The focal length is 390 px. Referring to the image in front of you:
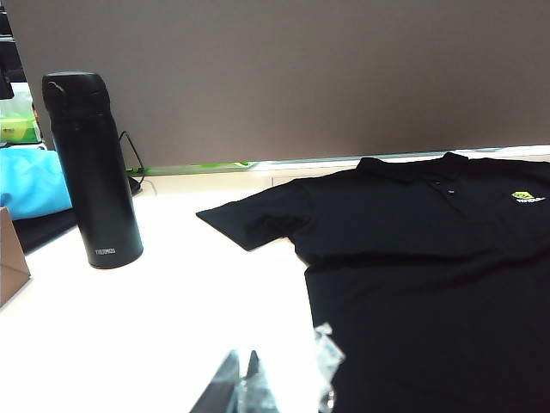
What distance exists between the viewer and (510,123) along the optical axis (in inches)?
28.69

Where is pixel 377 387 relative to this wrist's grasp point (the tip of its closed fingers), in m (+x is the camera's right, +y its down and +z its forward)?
(0.080, 0.095, 0.195)

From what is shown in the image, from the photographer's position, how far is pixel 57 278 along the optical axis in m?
0.447

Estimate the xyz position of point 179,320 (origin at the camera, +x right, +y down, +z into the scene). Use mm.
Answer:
(-97, 106, 368)

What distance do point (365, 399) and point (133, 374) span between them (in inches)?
7.12

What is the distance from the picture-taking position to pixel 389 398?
0.281 m

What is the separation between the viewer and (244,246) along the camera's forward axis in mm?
485

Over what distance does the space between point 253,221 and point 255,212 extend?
2.8 centimetres

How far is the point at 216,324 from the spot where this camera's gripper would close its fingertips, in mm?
279

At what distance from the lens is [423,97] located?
0.707 m

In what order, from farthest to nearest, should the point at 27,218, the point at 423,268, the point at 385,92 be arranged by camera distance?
the point at 385,92
the point at 27,218
the point at 423,268

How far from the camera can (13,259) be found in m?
0.417

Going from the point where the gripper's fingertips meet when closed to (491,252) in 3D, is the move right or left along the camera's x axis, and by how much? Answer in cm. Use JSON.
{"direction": "right", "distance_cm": 24.1}

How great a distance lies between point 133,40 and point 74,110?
0.356 m

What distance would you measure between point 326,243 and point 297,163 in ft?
1.101

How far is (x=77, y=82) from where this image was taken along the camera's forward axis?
0.360 m

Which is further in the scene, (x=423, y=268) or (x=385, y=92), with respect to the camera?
(x=385, y=92)

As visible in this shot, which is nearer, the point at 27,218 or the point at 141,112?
the point at 27,218

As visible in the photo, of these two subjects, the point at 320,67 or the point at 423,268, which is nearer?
the point at 423,268

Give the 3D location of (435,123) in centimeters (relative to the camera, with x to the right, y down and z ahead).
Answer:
(28.5, -15.7, 73.0)

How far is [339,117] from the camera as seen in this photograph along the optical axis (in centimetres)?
72.7

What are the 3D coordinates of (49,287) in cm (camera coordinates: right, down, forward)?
(-25.6, 8.8, 43.1)

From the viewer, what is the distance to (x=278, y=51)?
67.0 cm

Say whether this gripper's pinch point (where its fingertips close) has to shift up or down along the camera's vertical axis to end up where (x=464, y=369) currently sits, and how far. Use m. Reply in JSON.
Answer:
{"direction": "down", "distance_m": 0.086}

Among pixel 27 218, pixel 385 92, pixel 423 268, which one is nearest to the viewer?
pixel 423 268

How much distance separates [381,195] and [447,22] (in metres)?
0.316

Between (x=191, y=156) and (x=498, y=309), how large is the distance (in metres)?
0.591
